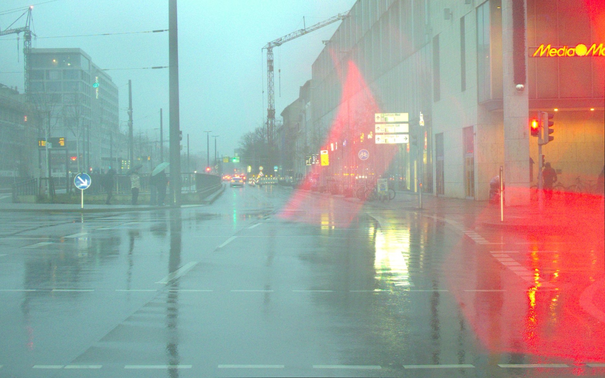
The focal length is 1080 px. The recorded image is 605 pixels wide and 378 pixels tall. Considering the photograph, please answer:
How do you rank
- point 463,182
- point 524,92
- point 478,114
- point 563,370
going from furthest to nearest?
point 463,182 → point 478,114 → point 524,92 → point 563,370

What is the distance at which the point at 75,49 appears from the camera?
39.0 m

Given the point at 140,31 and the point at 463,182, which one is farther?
the point at 463,182

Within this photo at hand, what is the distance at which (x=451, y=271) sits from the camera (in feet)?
186

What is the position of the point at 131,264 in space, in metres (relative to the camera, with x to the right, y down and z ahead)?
(-6.17, 2.87, 39.38)

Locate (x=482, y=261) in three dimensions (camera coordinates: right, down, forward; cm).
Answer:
(863, 360, 5111)

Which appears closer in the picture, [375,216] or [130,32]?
[130,32]

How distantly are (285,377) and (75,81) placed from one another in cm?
3256

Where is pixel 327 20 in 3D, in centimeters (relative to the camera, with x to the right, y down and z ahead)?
(142, -856, 5641)

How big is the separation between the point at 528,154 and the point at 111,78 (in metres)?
17.6

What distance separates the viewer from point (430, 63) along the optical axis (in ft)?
185

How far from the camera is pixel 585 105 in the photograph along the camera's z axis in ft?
160

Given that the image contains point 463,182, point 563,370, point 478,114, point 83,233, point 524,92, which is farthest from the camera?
point 463,182

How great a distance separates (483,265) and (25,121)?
23.1 meters

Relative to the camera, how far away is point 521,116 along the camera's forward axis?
1774 inches

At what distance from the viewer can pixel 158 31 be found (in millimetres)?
45741

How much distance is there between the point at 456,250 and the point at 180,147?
1803 centimetres

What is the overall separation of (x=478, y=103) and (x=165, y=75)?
1877 cm

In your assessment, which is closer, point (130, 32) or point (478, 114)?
point (130, 32)

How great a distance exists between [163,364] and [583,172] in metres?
45.2

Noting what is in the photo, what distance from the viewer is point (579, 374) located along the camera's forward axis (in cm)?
805

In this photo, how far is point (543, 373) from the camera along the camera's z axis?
8.09 meters

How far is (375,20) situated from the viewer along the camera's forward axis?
2214 inches
